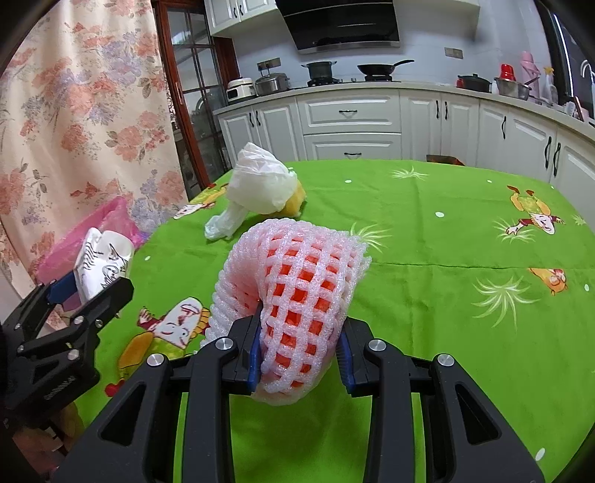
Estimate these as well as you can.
Need depth of the spot at (138, 112) from the camera. No need to be exact. 0.49 metres
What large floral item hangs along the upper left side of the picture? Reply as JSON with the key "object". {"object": "curtain"}
How big is the depth gap between the spot at (437, 139) and the white plastic bag near (260, 186)? No need to be exact. 1.00 metres
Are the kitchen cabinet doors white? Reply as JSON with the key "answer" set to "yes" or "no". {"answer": "yes"}
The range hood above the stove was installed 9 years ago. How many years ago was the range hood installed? The range hood was installed 9 years ago.
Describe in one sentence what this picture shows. A black gripper holds a foam mesh net with something red showing through it over a table with a green patterned cloth, while another gripper at the left holds a white item, with a kitchen of white cabinets behind.
